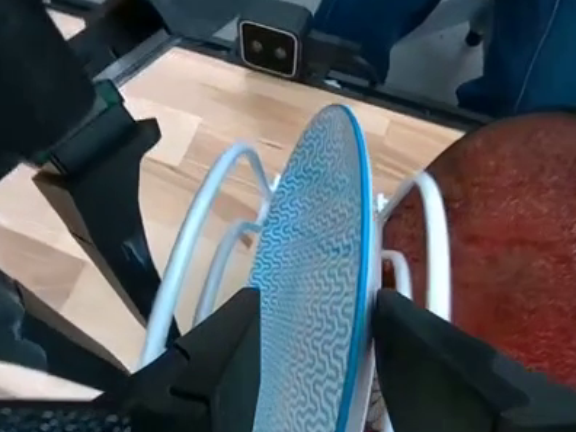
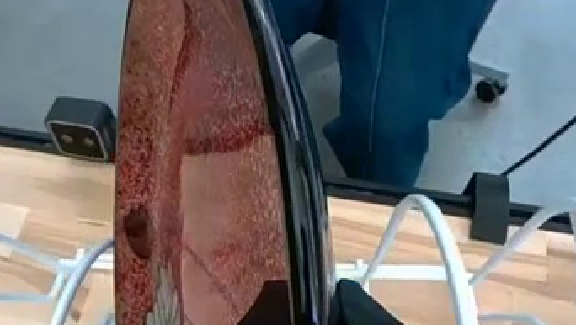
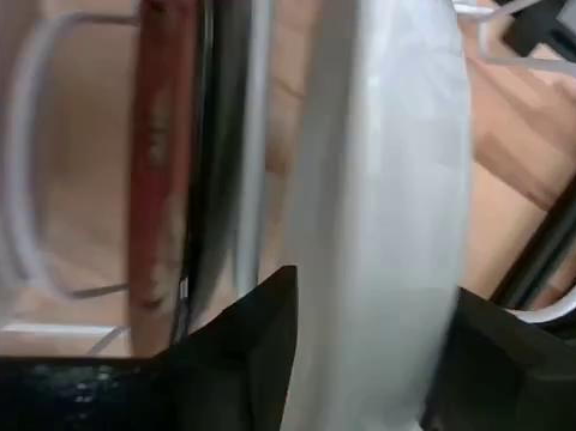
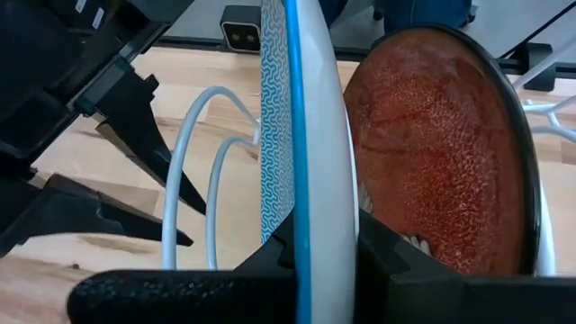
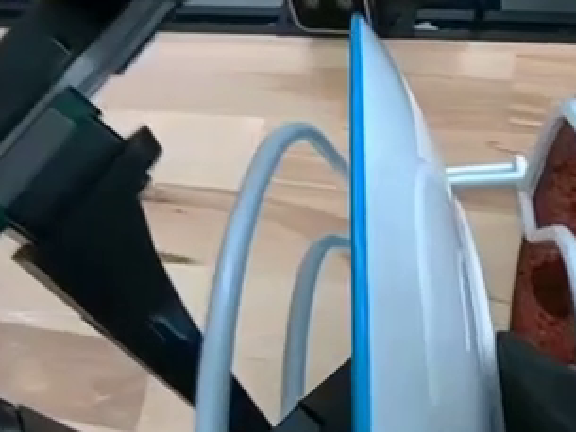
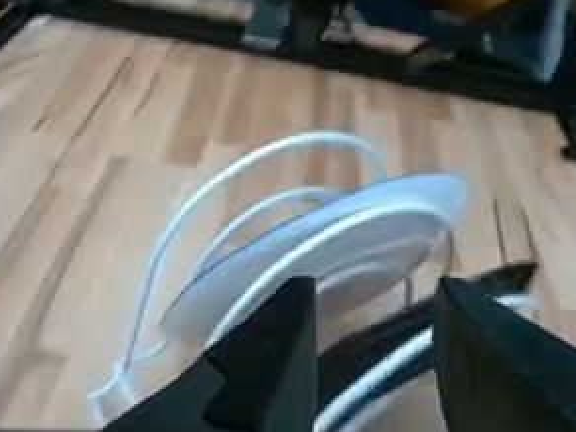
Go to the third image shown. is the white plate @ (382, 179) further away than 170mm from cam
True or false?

false

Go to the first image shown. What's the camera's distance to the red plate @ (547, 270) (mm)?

It's about 164mm away.

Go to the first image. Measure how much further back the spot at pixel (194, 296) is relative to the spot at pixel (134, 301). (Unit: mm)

Something like 168mm.

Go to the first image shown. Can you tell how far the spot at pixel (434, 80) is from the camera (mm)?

The camera is 1146mm from the spot at pixel (434, 80).

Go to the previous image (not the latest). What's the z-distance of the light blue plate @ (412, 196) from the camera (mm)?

Looks like 84mm.

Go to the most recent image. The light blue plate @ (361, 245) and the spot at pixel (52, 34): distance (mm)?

Best guess: 622mm.

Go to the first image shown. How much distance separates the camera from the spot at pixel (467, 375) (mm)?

It's about 65mm away.

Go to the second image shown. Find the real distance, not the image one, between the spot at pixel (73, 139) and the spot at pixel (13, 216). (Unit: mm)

approx 81mm

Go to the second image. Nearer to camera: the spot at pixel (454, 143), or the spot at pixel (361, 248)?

The spot at pixel (361, 248), I think.

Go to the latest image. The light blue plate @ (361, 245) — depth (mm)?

About 347mm.

